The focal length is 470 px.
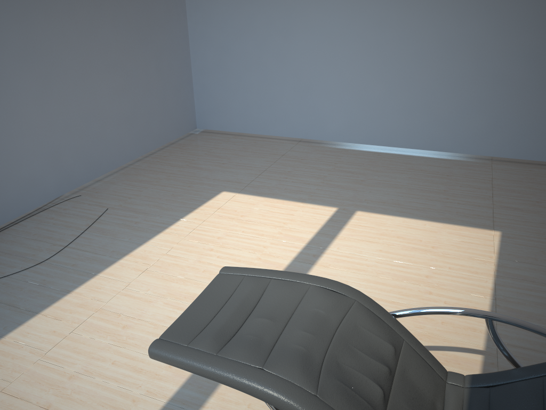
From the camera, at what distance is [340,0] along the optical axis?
5.50 m

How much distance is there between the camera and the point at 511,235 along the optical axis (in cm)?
387

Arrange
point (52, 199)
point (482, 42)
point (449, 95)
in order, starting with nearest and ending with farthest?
point (52, 199) → point (482, 42) → point (449, 95)

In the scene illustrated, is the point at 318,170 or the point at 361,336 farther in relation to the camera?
the point at 318,170

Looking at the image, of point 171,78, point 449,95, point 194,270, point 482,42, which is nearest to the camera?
point 194,270

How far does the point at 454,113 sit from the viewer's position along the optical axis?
217 inches

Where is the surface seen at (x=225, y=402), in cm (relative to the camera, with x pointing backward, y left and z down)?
(-236, 24, 98)

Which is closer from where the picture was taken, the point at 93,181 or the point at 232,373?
the point at 232,373

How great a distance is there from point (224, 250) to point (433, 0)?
3.63 metres

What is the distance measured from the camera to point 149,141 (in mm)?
5928

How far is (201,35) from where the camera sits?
634 cm

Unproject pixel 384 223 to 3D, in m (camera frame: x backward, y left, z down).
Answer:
(-4.11, -0.97, 0.16)

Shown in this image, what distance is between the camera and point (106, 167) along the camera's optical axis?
5.29 metres

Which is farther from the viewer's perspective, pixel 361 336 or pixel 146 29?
pixel 146 29

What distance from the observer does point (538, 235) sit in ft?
12.7

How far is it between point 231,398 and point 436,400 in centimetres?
101

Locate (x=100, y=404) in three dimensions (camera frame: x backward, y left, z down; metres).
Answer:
(-2.36, 0.86, 1.00)

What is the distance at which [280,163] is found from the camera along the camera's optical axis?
5.61 meters

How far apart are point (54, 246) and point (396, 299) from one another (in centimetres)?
272

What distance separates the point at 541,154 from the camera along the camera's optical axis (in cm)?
533

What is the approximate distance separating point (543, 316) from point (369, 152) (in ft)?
10.8

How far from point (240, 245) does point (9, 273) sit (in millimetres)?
1724

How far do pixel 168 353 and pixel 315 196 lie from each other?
10.4 ft
